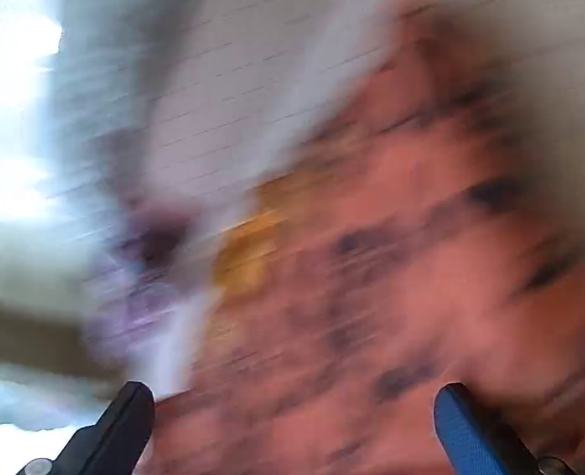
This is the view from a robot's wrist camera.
depth of the spot at pixel (179, 138)
Roughly is fine.
53 cm.

How far apart are the spot at pixel (127, 213) and the spot at pixel (50, 406) in real space, point to point? Roughly is fine.
It's about 93 cm.

Estimate the true distance between the spot at pixel (140, 368) and the spot at pixel (179, 138). Roughly is fine.
Straight line: 55 cm.

